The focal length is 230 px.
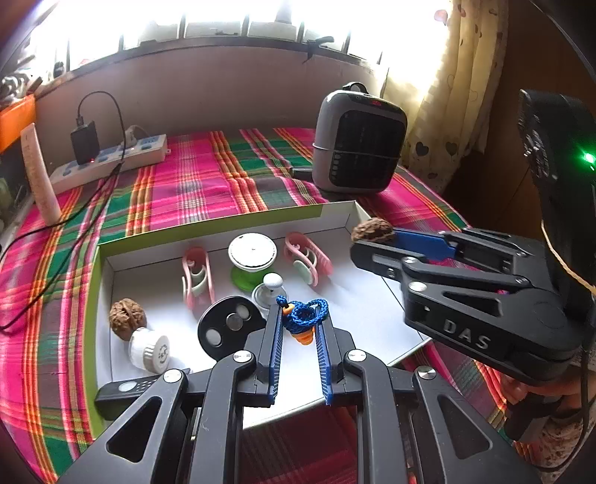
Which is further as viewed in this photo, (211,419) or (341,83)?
(341,83)

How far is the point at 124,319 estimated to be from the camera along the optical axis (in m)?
0.113

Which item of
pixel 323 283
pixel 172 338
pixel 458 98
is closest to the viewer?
pixel 172 338

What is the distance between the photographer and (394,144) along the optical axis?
0.246 metres

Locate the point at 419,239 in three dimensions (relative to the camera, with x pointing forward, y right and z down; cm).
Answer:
(14.6, 8.6, -1.0)

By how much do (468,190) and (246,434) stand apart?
110.5cm

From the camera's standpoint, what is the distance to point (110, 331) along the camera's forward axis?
0.122 metres

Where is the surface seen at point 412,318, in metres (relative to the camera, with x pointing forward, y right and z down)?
(0.087, 0.049, 0.028)

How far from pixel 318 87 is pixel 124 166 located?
0.482 metres

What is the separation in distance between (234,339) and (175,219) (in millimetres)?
152

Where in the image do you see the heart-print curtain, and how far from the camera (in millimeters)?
[443, 112], 505 millimeters

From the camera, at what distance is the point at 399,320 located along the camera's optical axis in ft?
0.574

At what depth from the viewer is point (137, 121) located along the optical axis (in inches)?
13.43

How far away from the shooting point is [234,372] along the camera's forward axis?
68 mm

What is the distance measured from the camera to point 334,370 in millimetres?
72

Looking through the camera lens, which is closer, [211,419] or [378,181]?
[211,419]

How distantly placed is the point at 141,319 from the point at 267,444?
114 mm

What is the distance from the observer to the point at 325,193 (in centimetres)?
28.6
